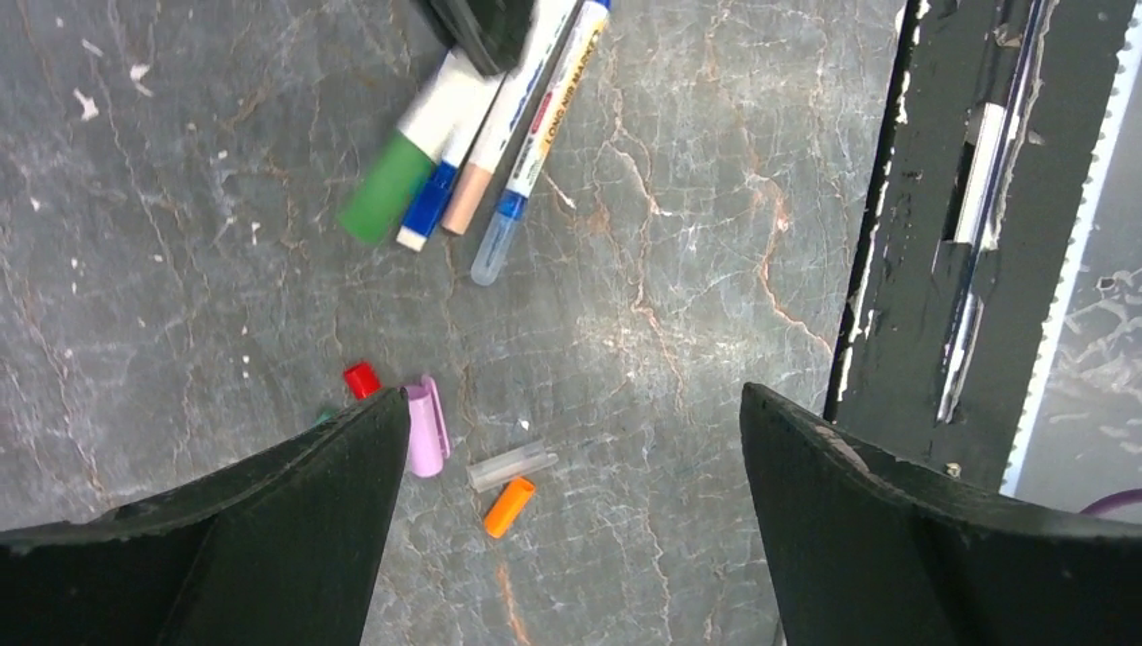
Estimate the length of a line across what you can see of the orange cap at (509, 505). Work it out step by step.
True size ≈ 3.2 cm
Edge pixels: (489, 533), (527, 480)
Apparent size = √((527 − 489)² + (533 − 480)²) = 65 px
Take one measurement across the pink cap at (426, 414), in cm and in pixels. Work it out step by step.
True size ≈ 4.6 cm
Edge pixels: (425, 376), (429, 476)
Apparent size = √((429 − 425)² + (476 − 376)²) = 100 px
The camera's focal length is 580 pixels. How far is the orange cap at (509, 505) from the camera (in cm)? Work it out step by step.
Depth = focal length × true size ÷ apparent size = 580 × 3.2 ÷ 65 = 28.6 cm
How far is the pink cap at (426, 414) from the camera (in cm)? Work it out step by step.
Depth = focal length × true size ÷ apparent size = 580 × 4.6 ÷ 100 = 26.7 cm
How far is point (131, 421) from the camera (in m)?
0.26
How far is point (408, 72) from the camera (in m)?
0.25
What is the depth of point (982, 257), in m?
0.30
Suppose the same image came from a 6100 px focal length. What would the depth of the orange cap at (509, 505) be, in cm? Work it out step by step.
Depth = focal length × true size ÷ apparent size = 6100 × 3.2 ÷ 65 = 300.3 cm
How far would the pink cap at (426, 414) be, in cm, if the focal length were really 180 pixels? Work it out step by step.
Depth = focal length × true size ÷ apparent size = 180 × 4.6 ÷ 100 = 8.3 cm
